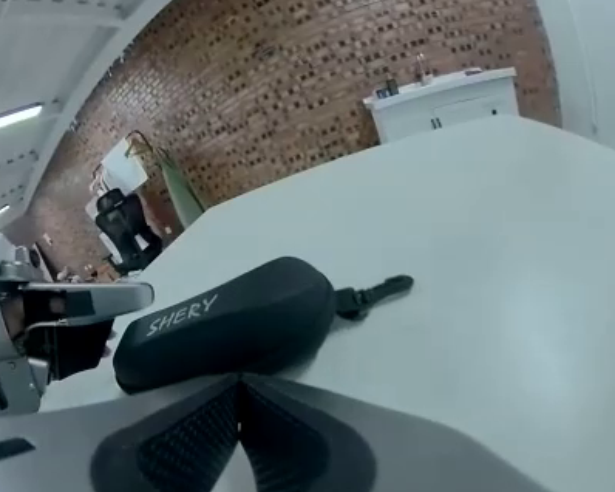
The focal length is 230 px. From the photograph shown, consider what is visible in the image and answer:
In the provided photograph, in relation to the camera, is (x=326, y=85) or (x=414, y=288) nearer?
(x=414, y=288)

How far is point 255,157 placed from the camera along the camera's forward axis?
6.749ft

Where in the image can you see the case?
(224, 317)

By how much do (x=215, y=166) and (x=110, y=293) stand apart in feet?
7.539

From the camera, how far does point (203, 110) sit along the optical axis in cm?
183.9

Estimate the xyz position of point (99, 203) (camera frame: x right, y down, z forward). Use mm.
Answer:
(-1692, -400, 1437)

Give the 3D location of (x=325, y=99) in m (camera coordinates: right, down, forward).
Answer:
(0.189, -1.144, 1.753)

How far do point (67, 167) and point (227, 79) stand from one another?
2.880 meters

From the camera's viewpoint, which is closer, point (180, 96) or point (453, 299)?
point (453, 299)

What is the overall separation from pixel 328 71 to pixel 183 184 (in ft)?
5.029

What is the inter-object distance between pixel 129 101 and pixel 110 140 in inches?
23.01

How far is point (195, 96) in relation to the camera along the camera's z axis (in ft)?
5.808

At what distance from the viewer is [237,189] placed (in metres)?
2.255

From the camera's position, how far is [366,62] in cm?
157.3

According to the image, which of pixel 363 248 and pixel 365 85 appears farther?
pixel 365 85

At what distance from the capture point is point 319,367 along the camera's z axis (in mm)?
136

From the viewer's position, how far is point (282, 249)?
0.285m

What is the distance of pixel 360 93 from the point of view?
170.4 centimetres
